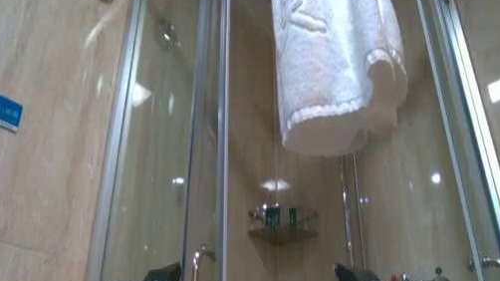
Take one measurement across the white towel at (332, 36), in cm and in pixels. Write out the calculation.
Physical span ≈ 20.6 cm
Edges: (275, 40), (398, 32)
Span in the image = sqrt((398 - 275)^2 + (40 - 32)^2) = 123 px
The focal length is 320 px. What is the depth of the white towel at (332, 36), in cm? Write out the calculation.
Depth = focal length * physical span / span in the image = 320 * 20.6 / 123 = 53.6 cm
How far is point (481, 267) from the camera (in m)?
0.599
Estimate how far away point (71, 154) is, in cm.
89.1
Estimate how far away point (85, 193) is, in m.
0.896
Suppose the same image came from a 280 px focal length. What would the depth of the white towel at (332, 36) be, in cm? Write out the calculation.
Depth = focal length * physical span / span in the image = 280 * 20.6 / 123 = 46.9 cm
